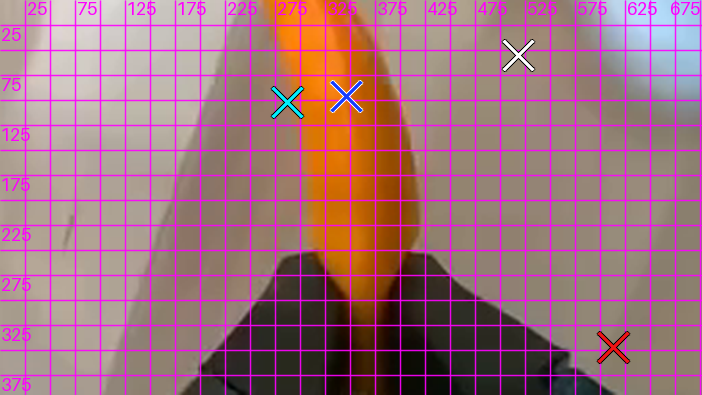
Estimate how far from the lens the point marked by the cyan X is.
around 17.5 cm

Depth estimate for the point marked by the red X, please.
around 19.2 cm

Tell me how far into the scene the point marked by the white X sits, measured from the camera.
around 17.9 cm

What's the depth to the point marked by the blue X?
around 9.5 cm

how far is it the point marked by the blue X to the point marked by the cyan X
around 8.1 cm

